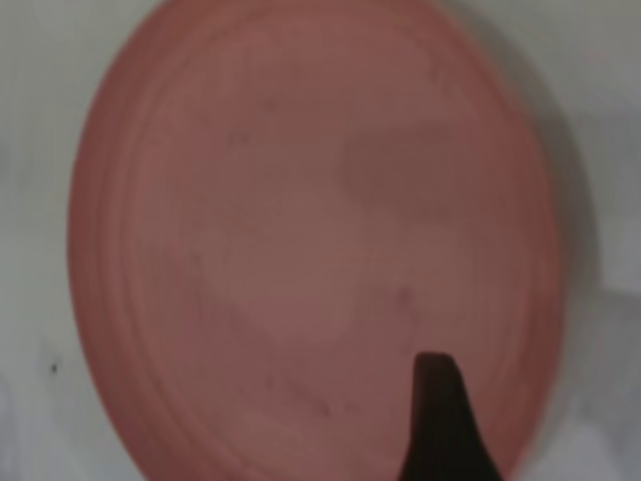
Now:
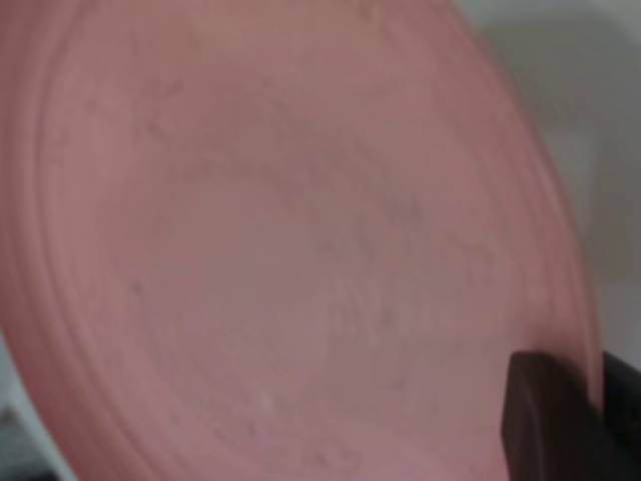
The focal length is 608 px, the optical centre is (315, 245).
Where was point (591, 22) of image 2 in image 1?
[185, 188]
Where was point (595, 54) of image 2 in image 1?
[193, 206]
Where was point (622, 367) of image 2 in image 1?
on the gripper
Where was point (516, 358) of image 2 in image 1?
on the gripper
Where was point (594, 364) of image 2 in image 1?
on the gripper
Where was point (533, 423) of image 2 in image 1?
on the gripper
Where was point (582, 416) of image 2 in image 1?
on the gripper
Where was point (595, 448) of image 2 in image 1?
on the gripper
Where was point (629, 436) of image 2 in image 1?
on the gripper
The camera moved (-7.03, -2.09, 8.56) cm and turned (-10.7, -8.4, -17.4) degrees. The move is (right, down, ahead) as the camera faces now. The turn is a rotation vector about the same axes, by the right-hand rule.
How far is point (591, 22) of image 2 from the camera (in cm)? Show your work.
In image 1: (185, 188)
Lens distortion: small
Corrected for the turn = (185, 188) rotated by (10.7, 8.4, 17.4) degrees = (312, 50)
Shift in x = 312 - 591 = -279 px
Pixels from centre = 312 - 315 = -3 px
Depth = (focal length * move right - pixels from centre * move ahead) / shift = (608 * (-7.03) - (-3) * 8.56) / (-279) = (-4274.24 - (-25.68)) / (-279) = -4248.56 / (-279) = 15.2 cm
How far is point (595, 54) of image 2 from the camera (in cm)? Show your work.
In image 1: (193, 206)
Lens distortion: small
Corrected for the turn = (193, 206) rotated by (10.7, 8.4, 17.4) degrees = (315, 70)
Shift in x = 315 - 595 = -280 px
Pixels from centre = 315 - 315 = 0 px
Depth = (focal length * move right - pixels from centre * move ahead) / shift = (608 * (-7.03) - 0 * 8.56) / (-280) = (-4274.24 - 0) / (-280) = -4274.24 / (-280) = 15.3 cm
